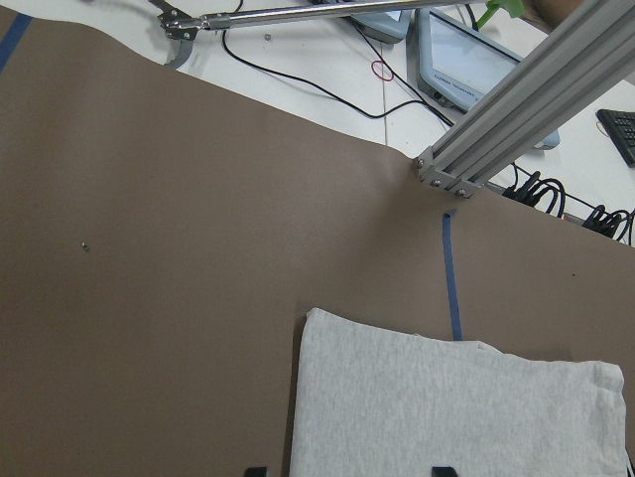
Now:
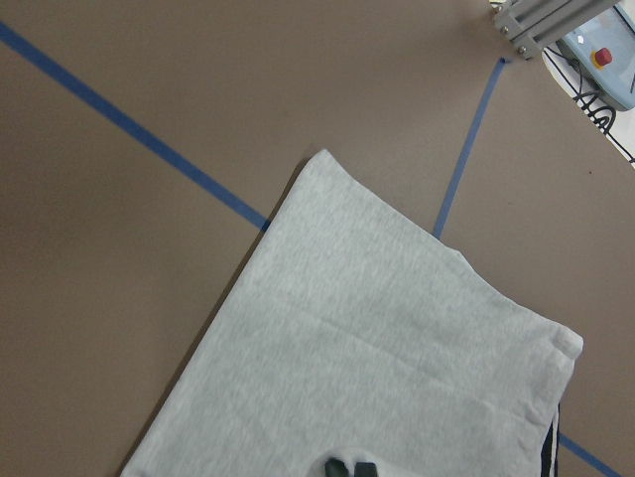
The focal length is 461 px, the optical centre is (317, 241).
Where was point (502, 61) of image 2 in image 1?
[447, 215]
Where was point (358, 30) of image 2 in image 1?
[296, 294]
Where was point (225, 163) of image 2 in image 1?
out of view
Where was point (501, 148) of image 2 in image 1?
[490, 320]
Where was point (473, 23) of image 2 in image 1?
[402, 191]
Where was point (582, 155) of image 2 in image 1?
[559, 261]
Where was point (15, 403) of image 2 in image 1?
out of view
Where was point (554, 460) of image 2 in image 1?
out of view
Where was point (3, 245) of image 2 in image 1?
out of view
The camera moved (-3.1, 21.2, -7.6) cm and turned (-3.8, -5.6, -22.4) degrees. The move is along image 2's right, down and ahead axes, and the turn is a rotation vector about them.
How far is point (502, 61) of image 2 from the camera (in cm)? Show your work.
In image 1: (447, 215)
Lens distortion: small
Without the rotation = (447, 215) rotated by (3.8, 5.6, 22.4) degrees = (503, 246)
Parallax in y = 246 - 61 = 185 px
Pixels from centre = 246 - 241 = 5 px
Depth = (focal length * move down - pixels from centre * move ahead) / parallax = (461 * 21.2 - 5 * (-7.6)) / 185 = (9773.2 - (-38)) / 185 = 9811.2 / 185 = 53.0 cm
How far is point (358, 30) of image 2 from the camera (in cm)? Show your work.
In image 1: (296, 294)
Lens distortion: small
Without the rotation = (296, 294) rotated by (3.8, 5.6, 22.4) degrees = (327, 261)
Parallax in y = 261 - 30 = 231 px
Pixels from centre = 261 - 241 = 20 px
Depth = (focal length * move down - pixels from centre * move ahead) / parallax = (461 * 21.2 - 20 * (-7.6)) / 231 = (9773.2 - (-152)) / 231 = 9925.2 / 231 = 43.0 cm
